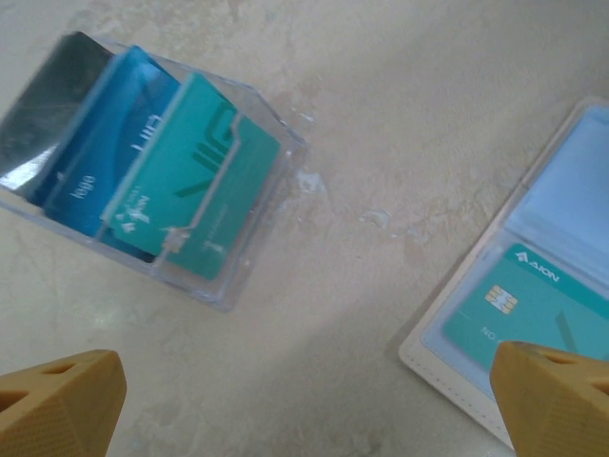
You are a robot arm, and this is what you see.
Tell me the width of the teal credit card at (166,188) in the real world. The breadth of the teal credit card at (166,188) is about 60 mm.
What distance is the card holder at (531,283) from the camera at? The distance from the camera to the card holder at (531,283) is 158 mm.
